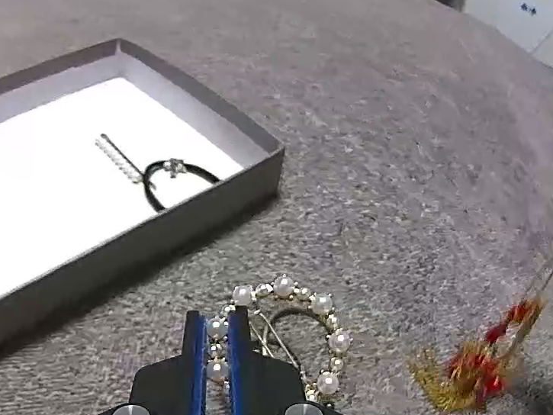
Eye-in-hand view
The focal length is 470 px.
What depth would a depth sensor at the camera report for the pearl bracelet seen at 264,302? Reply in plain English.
The camera sees the pearl bracelet seen at 264,302 at a depth of 0.227 m.
